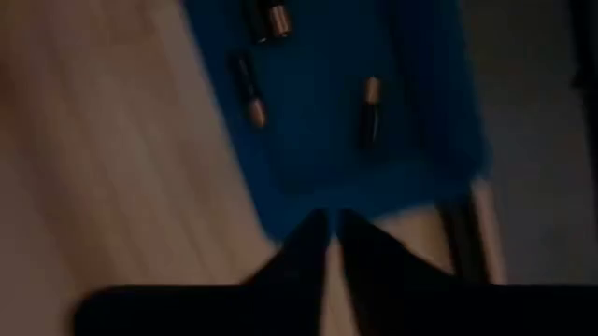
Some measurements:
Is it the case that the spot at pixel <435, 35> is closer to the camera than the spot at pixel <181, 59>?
yes

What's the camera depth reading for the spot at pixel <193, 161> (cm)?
20.9

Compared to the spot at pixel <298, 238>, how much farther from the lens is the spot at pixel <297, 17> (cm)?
11.8

